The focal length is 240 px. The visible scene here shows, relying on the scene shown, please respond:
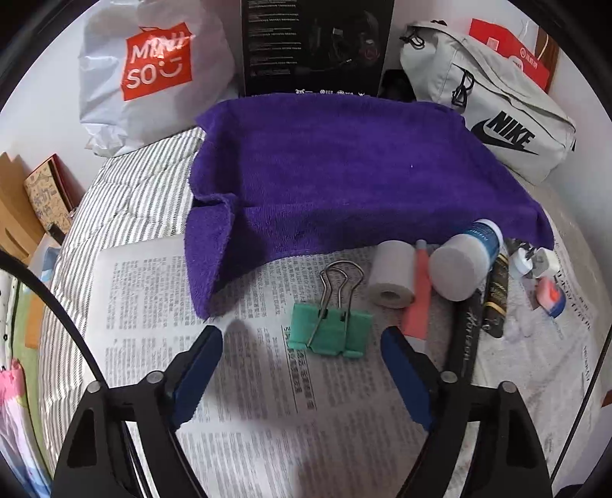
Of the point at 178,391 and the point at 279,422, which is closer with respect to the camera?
the point at 178,391

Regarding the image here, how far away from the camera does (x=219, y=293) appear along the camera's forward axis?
138 mm

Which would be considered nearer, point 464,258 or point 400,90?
point 464,258

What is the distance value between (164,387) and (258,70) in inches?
14.06

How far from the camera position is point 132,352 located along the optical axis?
0.112 meters

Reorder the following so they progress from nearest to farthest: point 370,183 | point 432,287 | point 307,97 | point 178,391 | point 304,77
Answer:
1. point 178,391
2. point 432,287
3. point 370,183
4. point 307,97
5. point 304,77

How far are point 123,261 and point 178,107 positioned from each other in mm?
200

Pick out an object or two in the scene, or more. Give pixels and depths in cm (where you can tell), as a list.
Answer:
- pink tube (418, 303): 12.7 cm
- Miniso bag (153, 73)
- tape roll (392, 278): 11.8 cm
- purple towel (344, 172): 19.5 cm
- newspaper (244, 383): 11.2 cm
- green binder clip (330, 329): 11.6 cm

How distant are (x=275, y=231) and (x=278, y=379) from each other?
81 mm

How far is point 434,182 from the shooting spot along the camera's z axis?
19.9cm

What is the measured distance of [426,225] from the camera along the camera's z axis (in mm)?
143

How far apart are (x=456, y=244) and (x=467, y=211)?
45mm

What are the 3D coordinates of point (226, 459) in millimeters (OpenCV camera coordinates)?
(-40, 101, 87)

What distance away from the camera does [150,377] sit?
2.55 inches

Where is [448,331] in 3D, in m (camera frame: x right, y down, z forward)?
(0.096, 0.043, 0.128)

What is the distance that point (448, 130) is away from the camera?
0.249 meters

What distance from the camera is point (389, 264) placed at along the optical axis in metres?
0.124

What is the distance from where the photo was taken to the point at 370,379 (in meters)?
0.114
